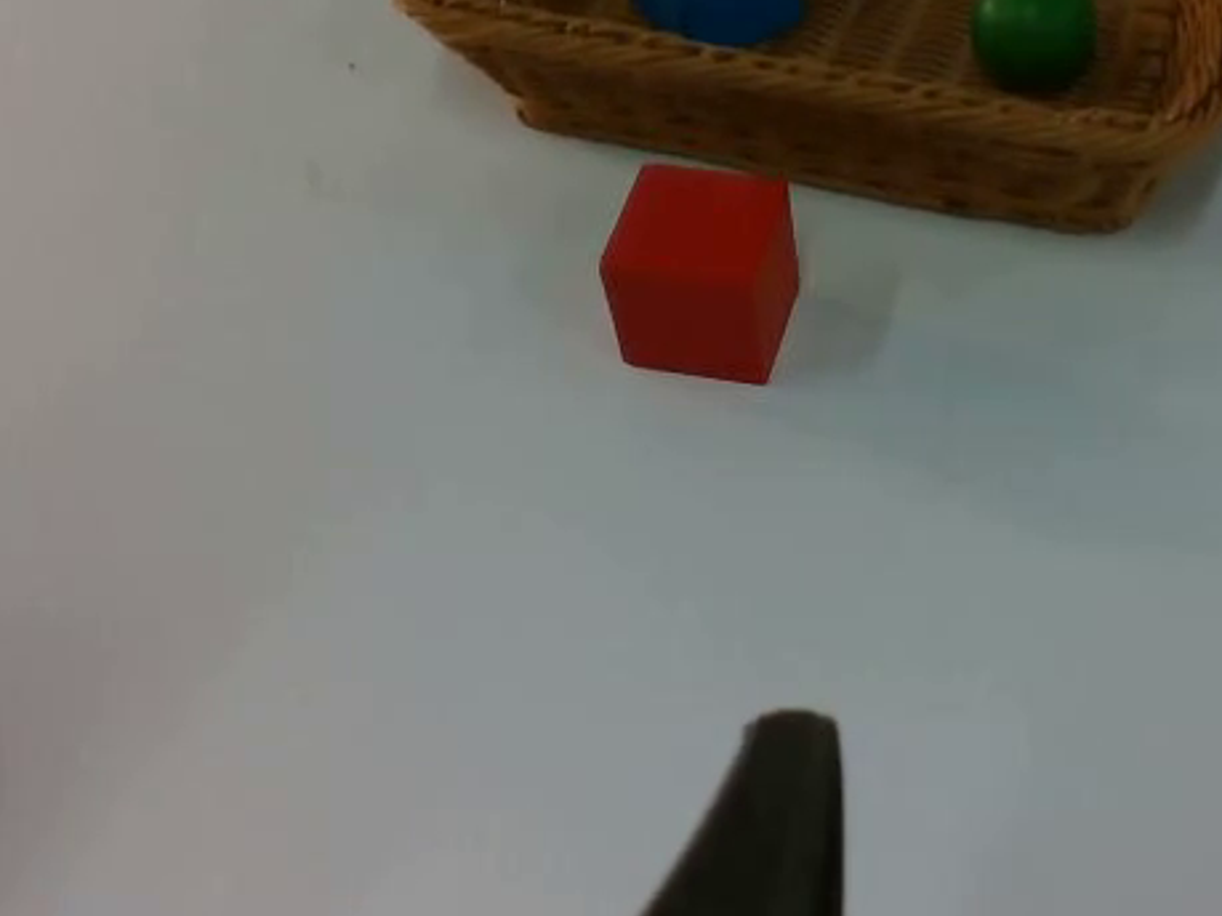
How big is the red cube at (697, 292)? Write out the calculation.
Physical span ≈ 6.5 cm
Edge pixels: (686, 374), (715, 171)
Span in pixels = √((715 - 686)² + (374 - 171)²) = 205 px
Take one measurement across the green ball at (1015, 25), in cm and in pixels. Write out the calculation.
Physical span ≈ 4.2 cm
Edge pixels: (973, 25), (1095, 25)
Span in pixels = 1095 - 973 = 122 px
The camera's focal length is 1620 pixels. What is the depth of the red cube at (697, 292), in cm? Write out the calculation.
Depth = focal length · physical span / span in pixels = 1620 · 6.5 / 205 = 51.4 cm
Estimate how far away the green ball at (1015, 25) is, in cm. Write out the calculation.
Depth = focal length · physical span / span in pixels = 1620 · 4.2 / 122 = 55.8 cm
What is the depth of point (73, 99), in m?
0.634
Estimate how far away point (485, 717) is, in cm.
44.6
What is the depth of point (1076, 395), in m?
0.509
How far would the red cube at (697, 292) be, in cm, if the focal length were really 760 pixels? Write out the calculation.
Depth = focal length · physical span / span in pixels = 760 · 6.5 / 205 = 24.1 cm
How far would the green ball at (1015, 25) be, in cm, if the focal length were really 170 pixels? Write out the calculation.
Depth = focal length · physical span / span in pixels = 170 · 4.2 / 122 = 5.9 cm
